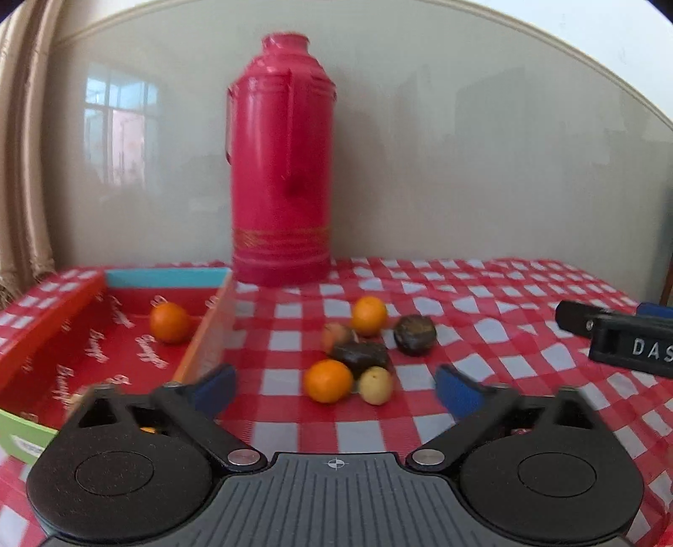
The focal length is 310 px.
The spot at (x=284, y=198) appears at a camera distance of 38 cm.
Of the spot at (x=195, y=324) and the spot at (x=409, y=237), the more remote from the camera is the spot at (x=409, y=237).
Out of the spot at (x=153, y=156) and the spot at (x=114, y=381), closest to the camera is the spot at (x=114, y=381).
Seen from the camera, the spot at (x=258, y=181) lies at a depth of 37 cm.
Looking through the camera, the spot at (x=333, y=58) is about 44 cm away.
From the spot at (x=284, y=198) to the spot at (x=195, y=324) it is 18 cm.
